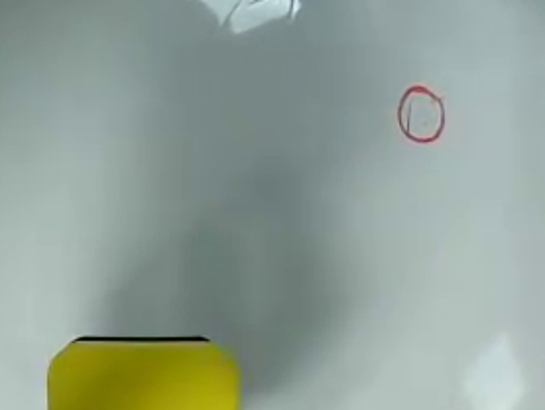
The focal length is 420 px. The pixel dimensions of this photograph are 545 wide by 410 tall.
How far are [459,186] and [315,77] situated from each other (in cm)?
9.5

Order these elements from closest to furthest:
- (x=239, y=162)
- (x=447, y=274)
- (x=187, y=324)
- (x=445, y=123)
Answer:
(x=187, y=324)
(x=239, y=162)
(x=447, y=274)
(x=445, y=123)

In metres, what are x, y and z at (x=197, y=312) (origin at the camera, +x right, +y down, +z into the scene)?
(-0.030, 0.043, 0.160)

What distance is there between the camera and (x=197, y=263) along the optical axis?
16.5 cm

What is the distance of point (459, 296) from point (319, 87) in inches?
4.88

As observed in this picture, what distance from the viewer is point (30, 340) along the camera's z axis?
0.14 metres

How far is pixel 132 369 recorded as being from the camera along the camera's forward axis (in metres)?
0.08

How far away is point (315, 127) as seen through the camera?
19.6 cm

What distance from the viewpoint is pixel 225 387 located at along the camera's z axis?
0.283 ft

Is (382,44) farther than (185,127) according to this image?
Yes

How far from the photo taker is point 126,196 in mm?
163

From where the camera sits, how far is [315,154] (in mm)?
192

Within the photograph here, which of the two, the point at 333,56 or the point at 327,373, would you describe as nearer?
the point at 327,373

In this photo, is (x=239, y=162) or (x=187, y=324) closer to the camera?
(x=187, y=324)

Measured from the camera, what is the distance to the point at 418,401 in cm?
18.1

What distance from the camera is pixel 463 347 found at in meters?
0.20

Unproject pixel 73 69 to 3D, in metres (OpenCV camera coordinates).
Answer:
(-0.086, -0.067, 0.171)

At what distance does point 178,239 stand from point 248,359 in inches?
2.25

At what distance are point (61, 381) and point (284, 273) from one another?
0.11 metres

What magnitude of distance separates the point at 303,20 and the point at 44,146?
0.15 m

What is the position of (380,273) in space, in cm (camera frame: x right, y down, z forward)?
(5.1, 2.9, 18.8)

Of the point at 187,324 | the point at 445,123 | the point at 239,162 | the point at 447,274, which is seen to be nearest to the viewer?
the point at 187,324

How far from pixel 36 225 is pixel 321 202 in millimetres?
123
